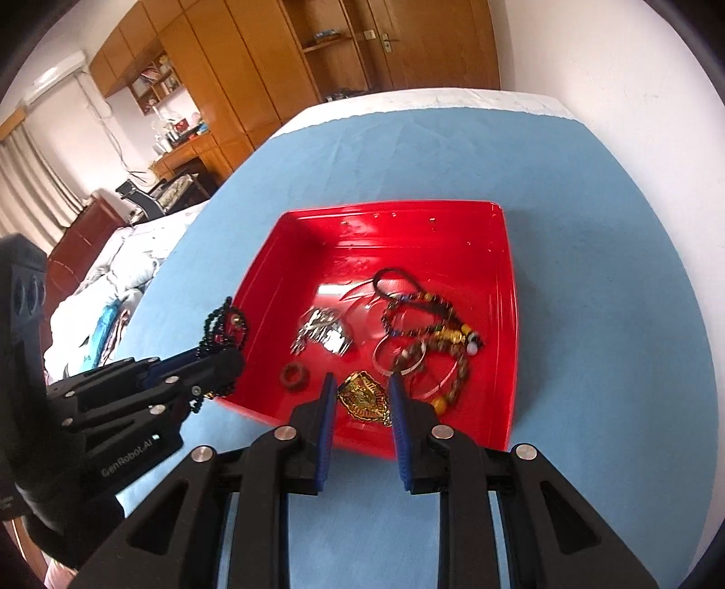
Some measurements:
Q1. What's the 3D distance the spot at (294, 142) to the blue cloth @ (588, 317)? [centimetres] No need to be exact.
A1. 77 cm

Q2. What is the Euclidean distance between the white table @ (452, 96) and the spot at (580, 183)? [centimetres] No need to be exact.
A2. 56 cm

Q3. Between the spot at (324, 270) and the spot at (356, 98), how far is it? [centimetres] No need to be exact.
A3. 86 cm

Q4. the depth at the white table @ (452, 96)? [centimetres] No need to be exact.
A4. 64 cm

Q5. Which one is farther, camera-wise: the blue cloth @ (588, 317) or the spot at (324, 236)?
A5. the spot at (324, 236)

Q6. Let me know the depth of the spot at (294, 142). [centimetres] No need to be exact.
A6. 65 cm

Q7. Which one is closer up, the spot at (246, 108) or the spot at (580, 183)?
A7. the spot at (580, 183)

